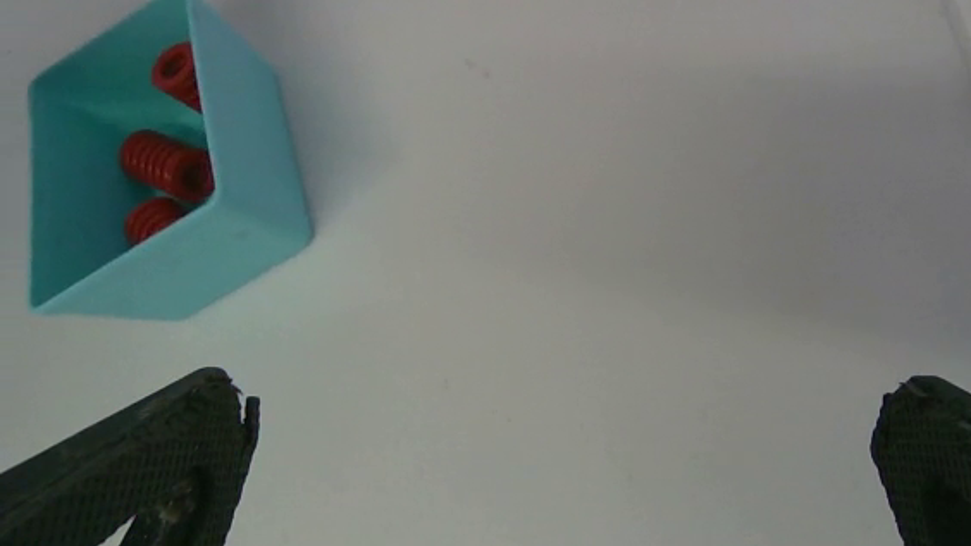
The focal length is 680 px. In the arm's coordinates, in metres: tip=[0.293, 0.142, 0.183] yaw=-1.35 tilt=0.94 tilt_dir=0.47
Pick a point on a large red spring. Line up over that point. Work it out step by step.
Large red spring: at (155, 159)
Going straight down, the gripper lands at: (711, 459)
Error right in the image ≈ -0.273 m
Error up in the image ≈ 0.150 m
Image right, in the arm's axes = (cos(yaw), sin(yaw)) = (cos(-1.35), sin(-1.35)) = (0.219, -0.976)
Image up, in the arm's axes = (-sin(yaw), cos(yaw)) = (0.976, 0.219)
Move = error right × image right + error up × image up = -0.273 × (0.219, -0.976) + 0.150 × (0.976, 0.219) = (0.087, 0.299) m
Goal = tip + move = (0.293, 0.142) + (0.087, 0.299) = (0.380, 0.441) m
Length of the move = √(0.087² + 0.299²) = 0.311 m
Lined up before moving (within 0.02 m)? 0.311 ≥ 0.02, so no
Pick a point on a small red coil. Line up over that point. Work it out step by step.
Small red coil: at (162, 210)
Going straight down, the gripper lands at: (711, 459)
Error right in the image ≈ -0.262 m
Error up in the image ≈ 0.120 m
Image right, in the arm's axes = (cos(yaw), sin(yaw)) = (cos(-1.35), sin(-1.35)) = (0.219, -0.976)
Image up, in the arm's axes = (-sin(yaw), cos(yaw)) = (0.976, 0.219)
Move = error right × image right + error up × image up = -0.262 × (0.219, -0.976) + 0.120 × (0.976, 0.219) = (0.060, 0.282) m
Goal = tip + move = (0.293, 0.142) + (0.060, 0.282) = (0.353, 0.424) m
Length of the move = √(0.060² + 0.282²) = 0.288 m
Lined up before moving (within 0.02 m)? 0.288 ≥ 0.02, so no
